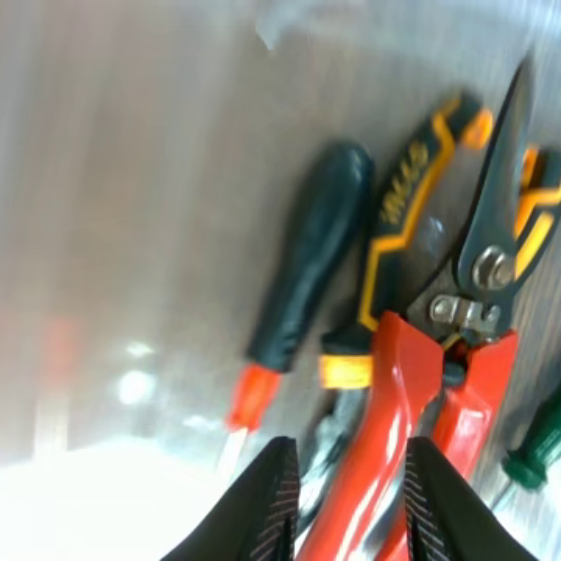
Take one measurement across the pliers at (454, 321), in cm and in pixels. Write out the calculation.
True size ≈ 5.2 cm
Edges: (362, 291), (517, 343)
Apparent size = √((517 - 362)² + (343 - 291)²) = 163 px
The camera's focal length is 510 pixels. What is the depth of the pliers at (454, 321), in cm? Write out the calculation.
Depth = focal length · true size / apparent size = 510 · 5.2 / 163 = 16.3 cm
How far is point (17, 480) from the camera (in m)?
0.167
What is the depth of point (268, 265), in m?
0.170
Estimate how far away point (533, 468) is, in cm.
17.4
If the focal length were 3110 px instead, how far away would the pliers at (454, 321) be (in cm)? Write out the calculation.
Depth = focal length · true size / apparent size = 3110 · 5.2 / 163 = 99.2 cm
